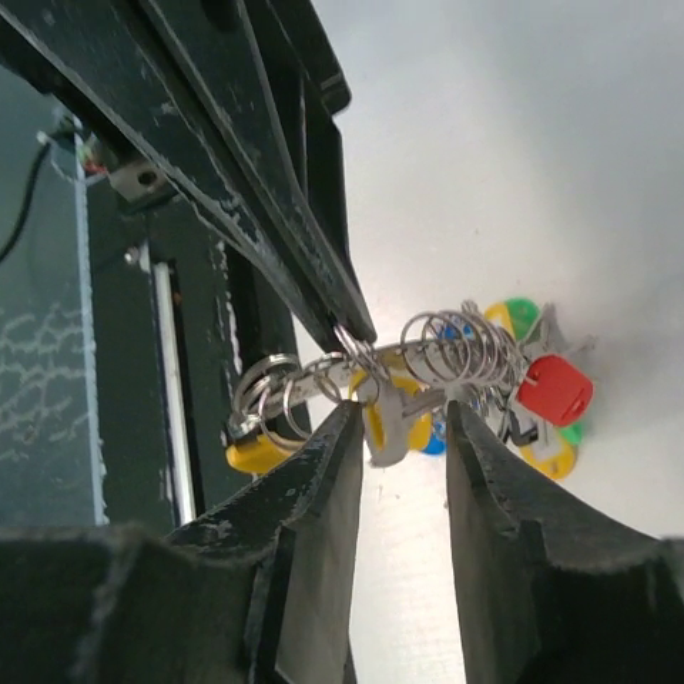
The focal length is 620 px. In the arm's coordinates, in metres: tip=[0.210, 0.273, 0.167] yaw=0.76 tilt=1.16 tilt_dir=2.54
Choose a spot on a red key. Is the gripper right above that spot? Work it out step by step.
Red key: pixel (557, 388)
Going straight down, the gripper lands at: (544, 444)
Offset right in the image ~ 0.018 m
Offset up in the image ~ 0.019 m
Image right, in the arm's axes = (cos(yaw), sin(yaw)) = (cos(0.76), sin(0.76)) = (0.725, 0.689)
Image up, in the arm's axes = (-sin(yaw), cos(yaw)) = (-0.689, 0.725)
Move = offset right * image right + offset up * image up = 0.018 * (0.725, 0.689) + 0.019 * (-0.689, 0.725) = (0.000, 0.026) m
Target = tip + move = (0.210, 0.273) + (0.000, 0.026) = (0.210, 0.299) m
Length of the move = sqrt(0.000**2 + 0.026**2) = 0.026 m
Lined up (within 0.02 m)? 0.026 >= 0.02, so no
